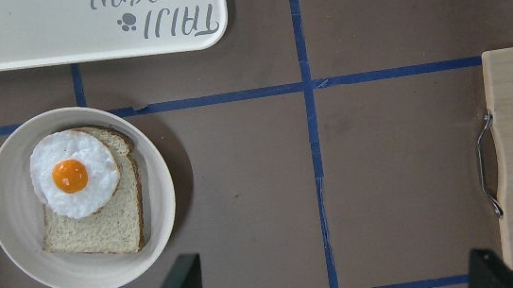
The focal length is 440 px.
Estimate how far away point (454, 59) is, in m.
0.47
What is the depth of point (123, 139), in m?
0.46
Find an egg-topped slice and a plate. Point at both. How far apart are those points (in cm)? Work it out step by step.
Egg-topped slice: pixel (74, 166), depth ≈ 44.6 cm
Plate: pixel (77, 273), depth ≈ 47.4 cm
Gap in the image plane ≈ 12.1 cm
Depth gap = 47.4 - 44.6 = 2.8 cm
Distance = √(gap in the image plane² + depth gap²) = √(12.1² + 2.8²) = 12.4 cm
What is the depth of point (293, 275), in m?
0.48
